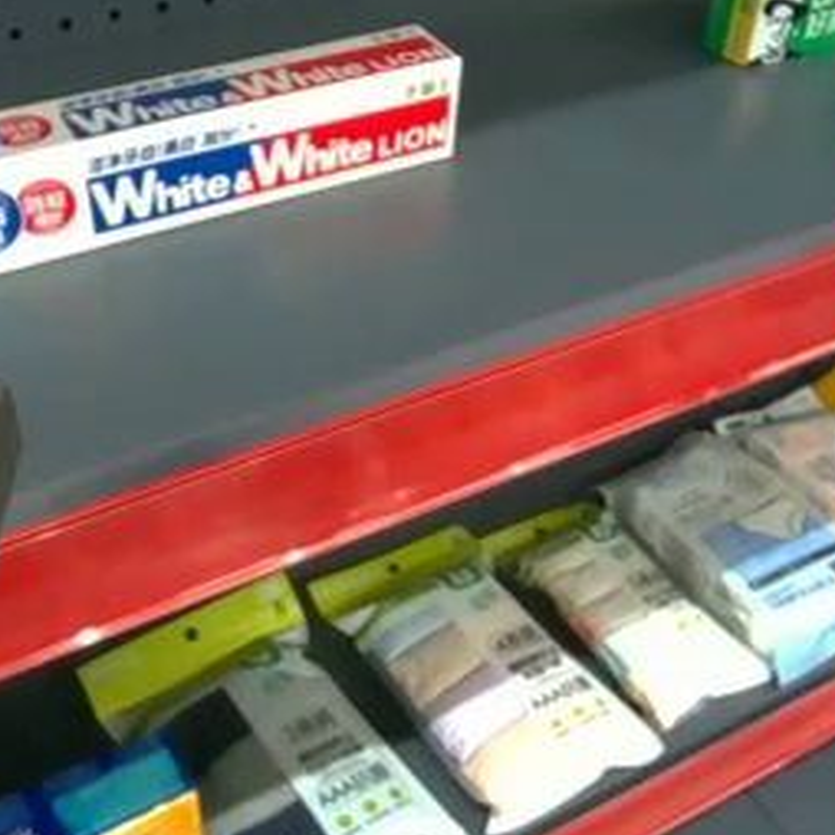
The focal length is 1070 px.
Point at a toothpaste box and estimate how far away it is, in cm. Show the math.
Pixel: (54, 179)
Edges: (169, 75), (204, 216)
Size in pixels = sqrt((204 - 169)**2 + (216 - 75)**2) = 145 px
True size ~ 5.4 cm
Distance from the camera = focal length * true size / size in pixels = 1070 * 5.4 / 145 = 39.8 cm
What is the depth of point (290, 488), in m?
0.339
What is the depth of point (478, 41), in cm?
55.1
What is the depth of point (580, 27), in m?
0.566
